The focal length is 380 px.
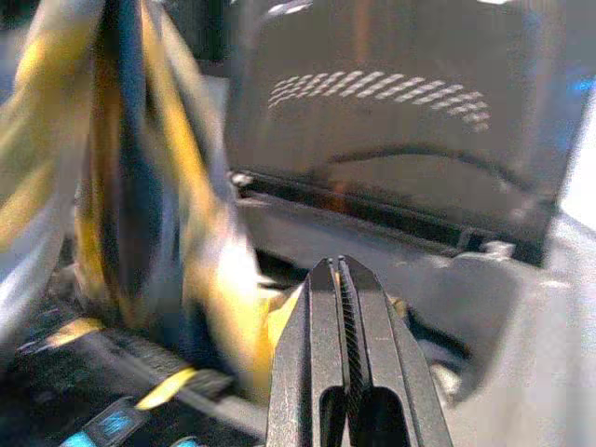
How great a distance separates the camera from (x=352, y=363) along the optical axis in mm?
73

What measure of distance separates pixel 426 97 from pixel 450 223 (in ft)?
0.419

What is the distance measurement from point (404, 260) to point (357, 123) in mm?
160

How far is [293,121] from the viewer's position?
1.531 ft

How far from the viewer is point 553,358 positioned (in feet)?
0.697

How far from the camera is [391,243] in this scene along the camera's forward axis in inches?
15.52

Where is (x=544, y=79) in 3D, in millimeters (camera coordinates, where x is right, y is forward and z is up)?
(207, 315, 116)

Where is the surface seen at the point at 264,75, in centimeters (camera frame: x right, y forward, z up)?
(-4.2, 48.3, 18.3)

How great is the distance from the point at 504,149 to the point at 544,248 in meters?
0.093

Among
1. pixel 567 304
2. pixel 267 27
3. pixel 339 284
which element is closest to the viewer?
pixel 339 284

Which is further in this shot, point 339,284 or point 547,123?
point 547,123

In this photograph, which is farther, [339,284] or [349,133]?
[349,133]

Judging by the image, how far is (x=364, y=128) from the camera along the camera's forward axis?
41.7cm

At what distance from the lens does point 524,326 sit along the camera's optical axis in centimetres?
24.4

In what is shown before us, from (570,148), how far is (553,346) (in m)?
0.175

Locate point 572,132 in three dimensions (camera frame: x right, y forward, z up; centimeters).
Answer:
(22.5, 30.8, 7.0)

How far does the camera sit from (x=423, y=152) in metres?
0.382

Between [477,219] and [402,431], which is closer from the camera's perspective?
[402,431]

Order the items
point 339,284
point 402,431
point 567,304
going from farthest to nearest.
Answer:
point 567,304, point 339,284, point 402,431

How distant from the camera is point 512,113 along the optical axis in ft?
1.085

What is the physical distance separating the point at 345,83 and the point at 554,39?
0.638 feet

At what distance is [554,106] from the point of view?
0.313m

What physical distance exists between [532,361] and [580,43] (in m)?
0.256
